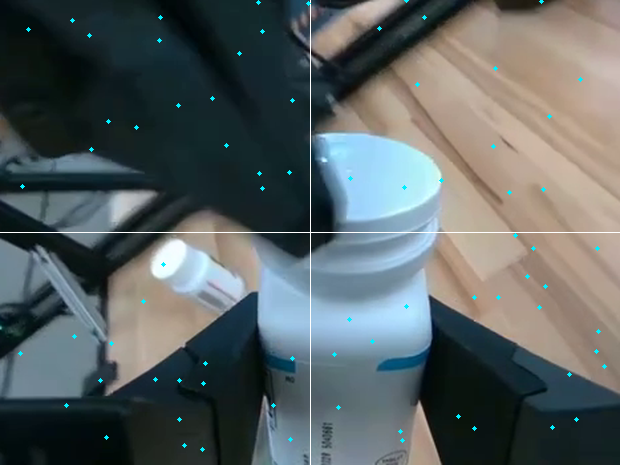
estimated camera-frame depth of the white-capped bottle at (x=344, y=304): 81 mm
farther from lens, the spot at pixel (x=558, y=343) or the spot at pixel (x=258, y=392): the spot at pixel (x=558, y=343)
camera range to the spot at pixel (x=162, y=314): 536 mm
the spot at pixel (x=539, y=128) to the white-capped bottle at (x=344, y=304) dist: 392 mm
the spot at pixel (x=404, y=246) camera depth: 77 mm
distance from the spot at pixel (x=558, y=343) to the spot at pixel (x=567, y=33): 320 mm
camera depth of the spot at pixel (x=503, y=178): 391 mm
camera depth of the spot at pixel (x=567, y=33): 437 mm
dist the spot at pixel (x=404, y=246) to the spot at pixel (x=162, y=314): 511 mm
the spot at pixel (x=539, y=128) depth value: 398 mm
